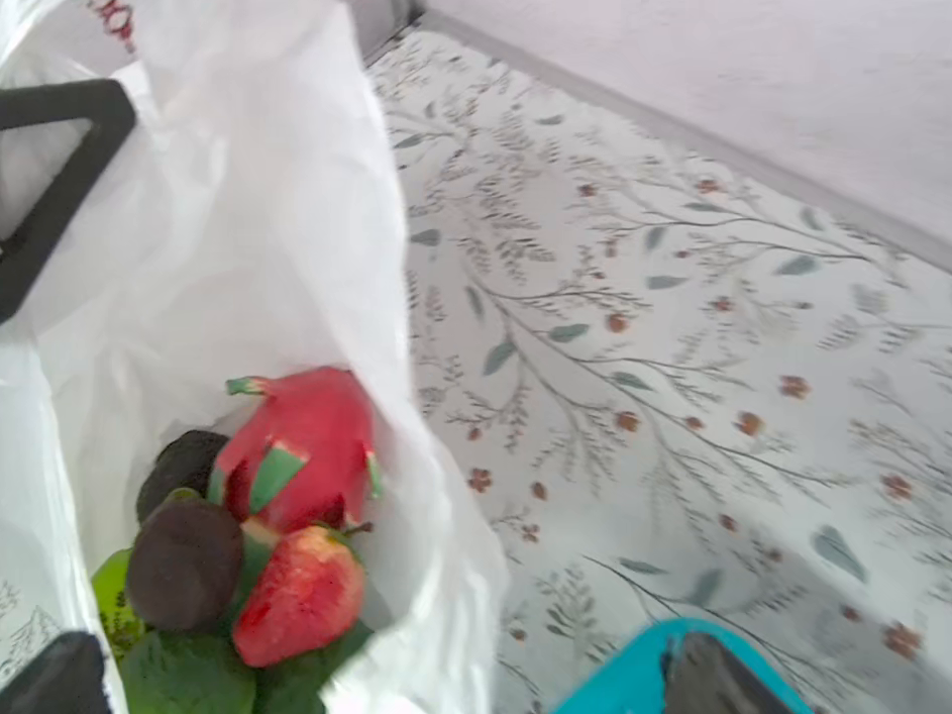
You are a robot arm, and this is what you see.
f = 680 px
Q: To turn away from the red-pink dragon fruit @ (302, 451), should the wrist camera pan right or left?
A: right
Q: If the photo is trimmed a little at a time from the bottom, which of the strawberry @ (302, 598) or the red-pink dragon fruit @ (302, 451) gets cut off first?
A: the strawberry
